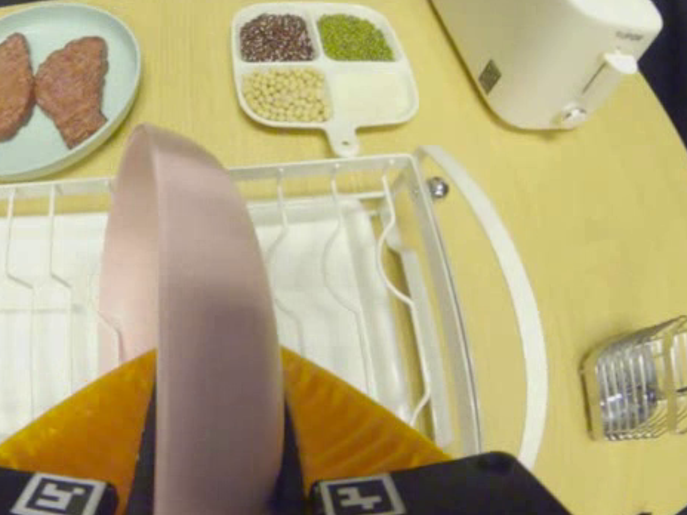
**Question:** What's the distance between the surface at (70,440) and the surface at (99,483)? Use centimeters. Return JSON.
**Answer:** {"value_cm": 2.5}

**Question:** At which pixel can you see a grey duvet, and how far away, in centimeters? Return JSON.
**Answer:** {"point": null, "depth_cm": null}

